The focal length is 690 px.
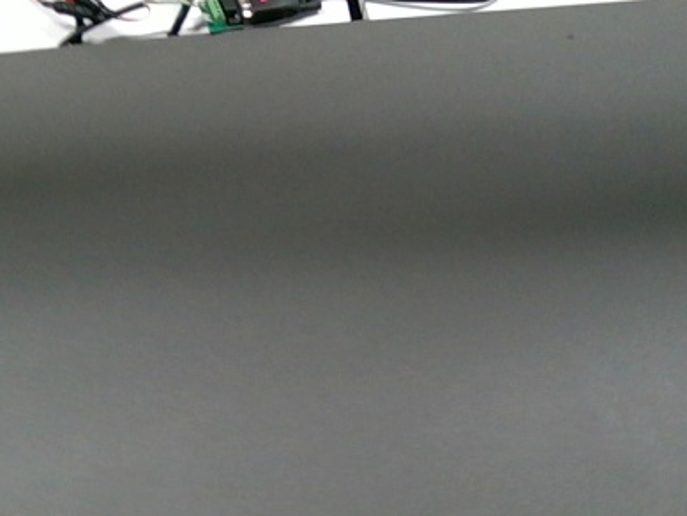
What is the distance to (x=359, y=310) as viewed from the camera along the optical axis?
409 mm

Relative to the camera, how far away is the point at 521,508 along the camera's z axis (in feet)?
1.174

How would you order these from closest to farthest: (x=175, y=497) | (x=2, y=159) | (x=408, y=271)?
1. (x=175, y=497)
2. (x=408, y=271)
3. (x=2, y=159)

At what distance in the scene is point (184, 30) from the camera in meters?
0.515

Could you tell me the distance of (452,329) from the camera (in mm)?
405

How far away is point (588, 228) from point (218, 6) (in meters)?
0.304

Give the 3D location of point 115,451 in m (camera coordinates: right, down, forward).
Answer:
(-0.124, 0.105, 0.364)

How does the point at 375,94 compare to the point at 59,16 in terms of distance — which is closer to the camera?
the point at 375,94

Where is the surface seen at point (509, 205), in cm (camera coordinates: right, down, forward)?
(10.7, -3.3, 44.7)

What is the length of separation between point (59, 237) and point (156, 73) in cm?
14.0

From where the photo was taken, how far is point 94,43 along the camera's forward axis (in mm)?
499

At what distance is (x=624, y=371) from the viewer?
0.396 metres

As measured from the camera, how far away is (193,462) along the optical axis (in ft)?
1.190

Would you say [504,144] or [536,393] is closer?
[536,393]

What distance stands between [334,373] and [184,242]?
4.93 inches

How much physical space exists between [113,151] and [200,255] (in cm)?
9.9

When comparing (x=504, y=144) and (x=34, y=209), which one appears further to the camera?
(x=504, y=144)

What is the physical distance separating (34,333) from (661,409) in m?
0.365

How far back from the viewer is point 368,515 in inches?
13.92

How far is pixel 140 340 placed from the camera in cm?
39.5

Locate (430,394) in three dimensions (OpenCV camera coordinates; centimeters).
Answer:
(4.9, 7.8, 38.6)

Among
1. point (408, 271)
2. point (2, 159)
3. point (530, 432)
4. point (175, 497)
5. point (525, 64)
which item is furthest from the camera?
point (525, 64)

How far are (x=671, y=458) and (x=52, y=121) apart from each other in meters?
0.440
